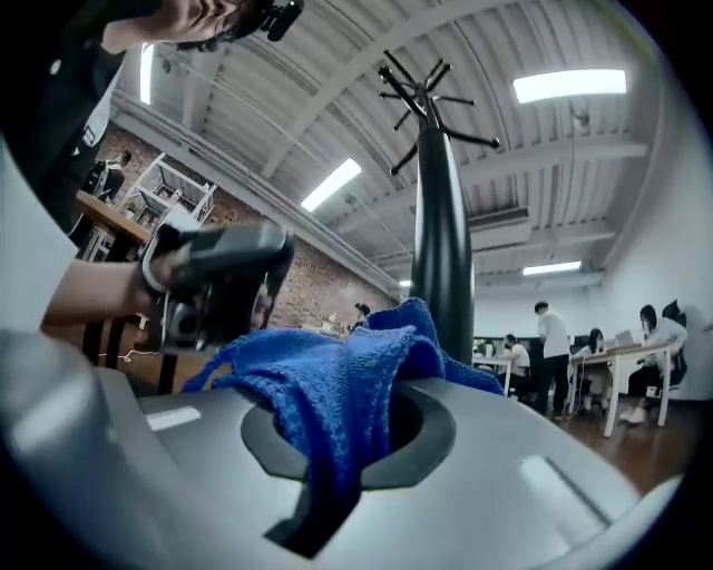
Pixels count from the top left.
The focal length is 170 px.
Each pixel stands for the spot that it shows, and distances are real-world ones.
I want to know how far the spot at pixel (286, 302) is from the spot at pixel (381, 229). Round it. Don't use digits.
Answer: Two hundred forty centimetres
Guess how far the spot at pixel (353, 146) is from the lens. Round it. Don't use digits.
Answer: One hundred ninety-nine centimetres
Which is further into the scene, the spot at pixel (479, 314) or the spot at pixel (286, 302)?
Answer: The spot at pixel (479, 314)
how far away is the spot at pixel (299, 131) from the camera in this shot
Round it. Don't use digits.
Answer: One hundred sixty-six centimetres
How far from the camera would you say the spot at pixel (222, 200) is? Round it. Don't use digits.
Answer: Two hundred thirty-three centimetres
what is distance of the spot at pixel (384, 218) to the camera
Round it. Don't use digits.
Answer: Three hundred twenty-one centimetres
640 centimetres: is the spot at pixel (381, 229) farther than that from the camera? Write 1 for yes and 0 for no.
Answer: 0
